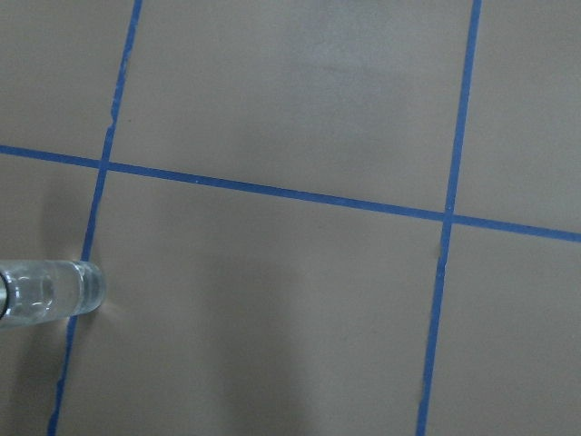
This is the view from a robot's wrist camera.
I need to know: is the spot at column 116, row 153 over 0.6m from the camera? no
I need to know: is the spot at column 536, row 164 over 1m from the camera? no
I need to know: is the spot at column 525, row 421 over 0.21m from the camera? yes
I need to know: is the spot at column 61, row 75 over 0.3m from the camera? yes
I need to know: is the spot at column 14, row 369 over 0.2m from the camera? yes
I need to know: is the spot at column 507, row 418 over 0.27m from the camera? yes
